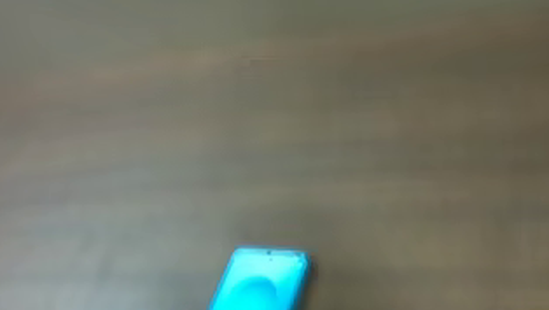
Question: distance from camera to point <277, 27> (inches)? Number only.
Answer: 27.1

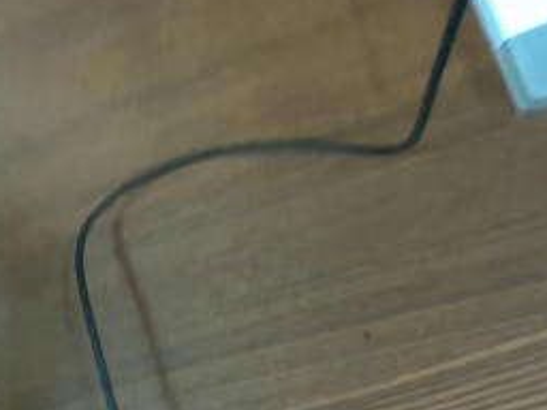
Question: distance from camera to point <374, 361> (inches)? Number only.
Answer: 13.0

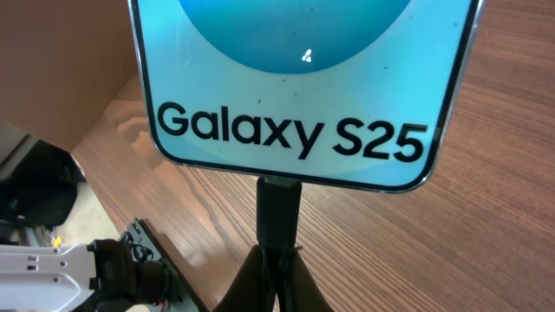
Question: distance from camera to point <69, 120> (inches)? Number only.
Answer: 29.9

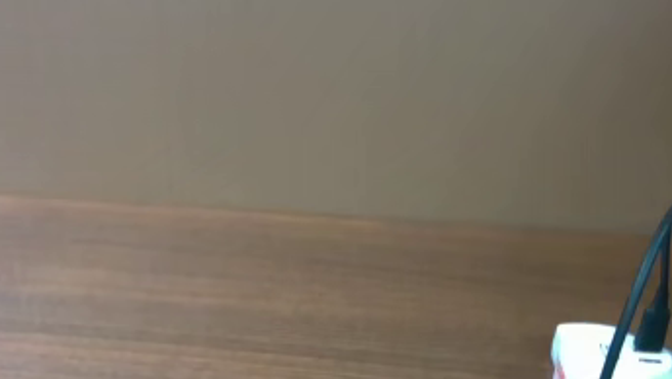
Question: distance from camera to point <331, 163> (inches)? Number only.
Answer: 24.7

